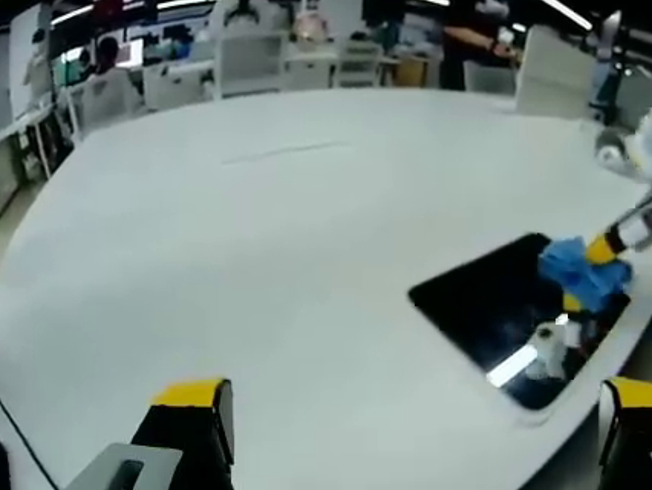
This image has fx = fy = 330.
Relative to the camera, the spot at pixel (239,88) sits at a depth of 196.2 cm.
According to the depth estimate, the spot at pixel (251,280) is 30.9 cm from the camera.
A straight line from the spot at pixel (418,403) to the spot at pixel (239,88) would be 220.6 cm long.
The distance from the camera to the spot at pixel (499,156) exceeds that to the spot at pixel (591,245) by 34.3 cm.
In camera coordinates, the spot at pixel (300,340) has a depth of 25.2 cm.
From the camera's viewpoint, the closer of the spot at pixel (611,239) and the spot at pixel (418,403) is the spot at pixel (418,403).
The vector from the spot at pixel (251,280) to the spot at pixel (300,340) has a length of 8.7 cm.
